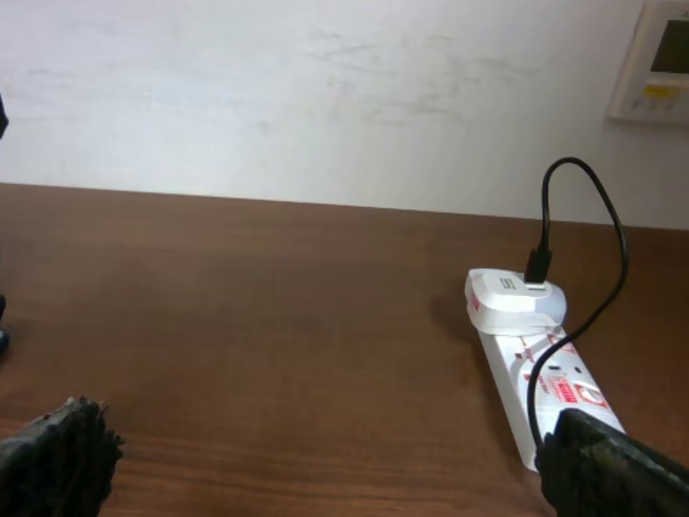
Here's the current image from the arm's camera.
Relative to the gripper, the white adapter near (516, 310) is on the right.
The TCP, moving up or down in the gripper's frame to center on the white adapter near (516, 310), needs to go 11.0 cm down.
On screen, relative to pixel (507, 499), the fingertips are higher.
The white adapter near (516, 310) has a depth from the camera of 34.7 cm.
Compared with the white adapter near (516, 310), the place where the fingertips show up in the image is lower.
